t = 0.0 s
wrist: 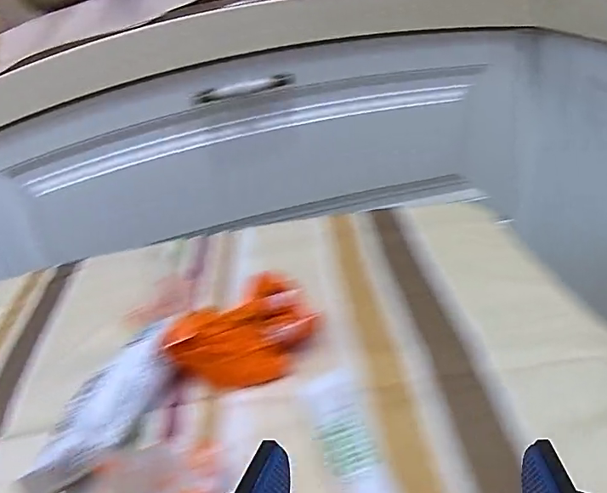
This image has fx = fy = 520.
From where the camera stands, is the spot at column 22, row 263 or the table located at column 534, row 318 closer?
The table located at column 534, row 318 sits closer.

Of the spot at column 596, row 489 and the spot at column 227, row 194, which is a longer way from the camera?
I'd go with the spot at column 227, row 194.

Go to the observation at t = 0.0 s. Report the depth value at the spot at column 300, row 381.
Roughly 26.8cm from the viewpoint.

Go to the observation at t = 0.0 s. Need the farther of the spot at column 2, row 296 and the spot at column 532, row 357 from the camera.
The farther one is the spot at column 2, row 296.

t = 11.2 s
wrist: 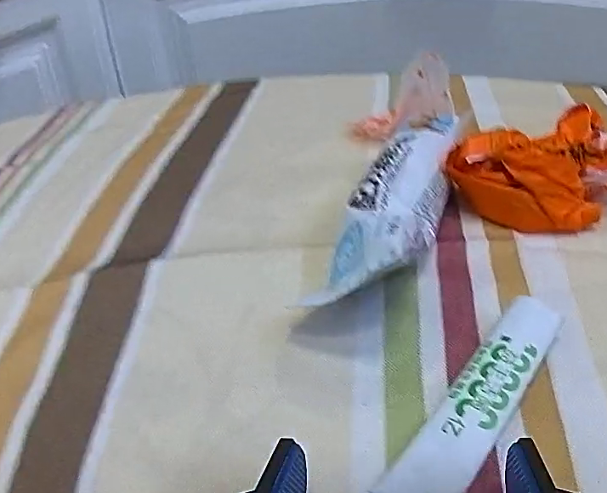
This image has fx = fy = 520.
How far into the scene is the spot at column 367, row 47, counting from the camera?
I'd say 58.1cm.

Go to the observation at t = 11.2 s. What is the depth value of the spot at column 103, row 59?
It's 57.5cm away.

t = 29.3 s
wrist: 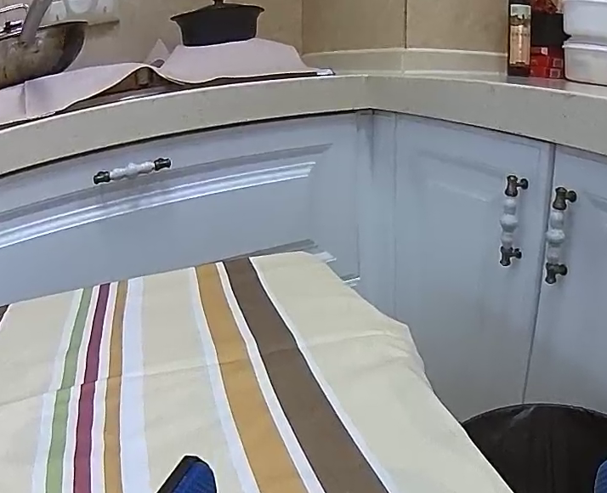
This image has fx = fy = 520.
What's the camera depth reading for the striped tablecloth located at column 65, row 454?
About 29.3cm from the camera.

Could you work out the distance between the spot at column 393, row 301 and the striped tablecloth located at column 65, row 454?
They're about 74.7cm apart.

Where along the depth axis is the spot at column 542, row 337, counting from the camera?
About 62.5cm from the camera.

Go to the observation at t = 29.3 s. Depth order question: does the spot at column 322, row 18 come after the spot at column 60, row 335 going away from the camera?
Yes.

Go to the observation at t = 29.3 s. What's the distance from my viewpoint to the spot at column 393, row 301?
Roughly 96.5cm.

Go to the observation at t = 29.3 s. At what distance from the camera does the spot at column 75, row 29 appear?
The camera is 87.5cm from the spot at column 75, row 29.

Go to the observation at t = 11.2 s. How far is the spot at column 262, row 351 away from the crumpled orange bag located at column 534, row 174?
They're about 12.6cm apart.

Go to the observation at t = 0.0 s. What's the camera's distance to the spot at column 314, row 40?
That's 60.6cm.

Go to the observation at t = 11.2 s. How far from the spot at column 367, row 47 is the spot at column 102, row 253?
It's about 44.7cm.

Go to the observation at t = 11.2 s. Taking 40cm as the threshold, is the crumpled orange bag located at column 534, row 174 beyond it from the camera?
No.

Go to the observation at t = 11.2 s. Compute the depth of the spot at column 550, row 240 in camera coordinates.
Roughly 20.1cm.

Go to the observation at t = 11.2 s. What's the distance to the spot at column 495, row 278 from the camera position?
Around 18.7cm.

